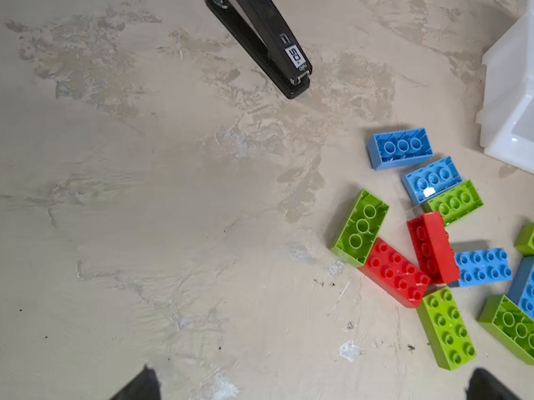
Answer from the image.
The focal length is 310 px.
Q1. With pixel x increasing to the right, is the image centre's x minus the blue studded plastic brick seen at x=397, y=149's x-coordinate positive or negative?
A1. negative

Q2. Cropping steadily from the right border, which object starts losing pixels first: the black stapler or the lime green brick seen at x=504, y=320?
A2. the lime green brick

Q3. Which direction word would mislead someone about where the black stapler is relative to the blue studded plastic brick seen at x=397, y=149, left or right?
A3. right

Q4. Calling sorted(objects, key=lambda o: o.y) on pixel coordinates with y pointing down, which is last, the black stapler or the lime green brick seen at x=504, y=320?
A4. the lime green brick

Q5. Facing the lens head-on, would the lime green brick seen at x=504, y=320 be off to your left or right?
A5. left

